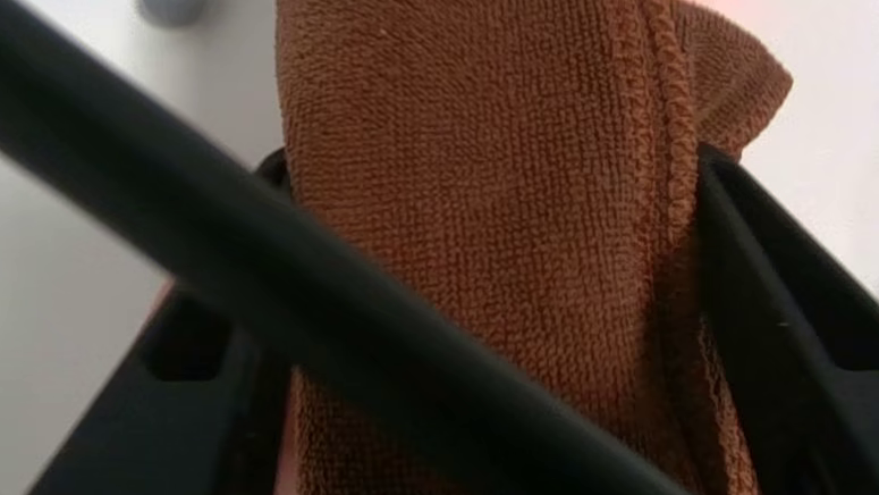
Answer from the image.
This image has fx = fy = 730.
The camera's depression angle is 73°.
